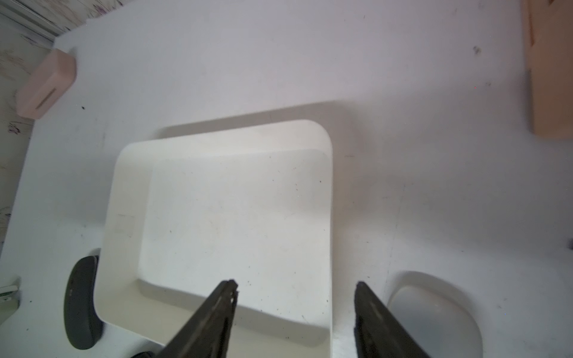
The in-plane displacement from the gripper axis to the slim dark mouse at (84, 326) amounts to 0.266 metres to the left and 0.190 metres down.
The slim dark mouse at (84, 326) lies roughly 0.339 metres from the fingertips.
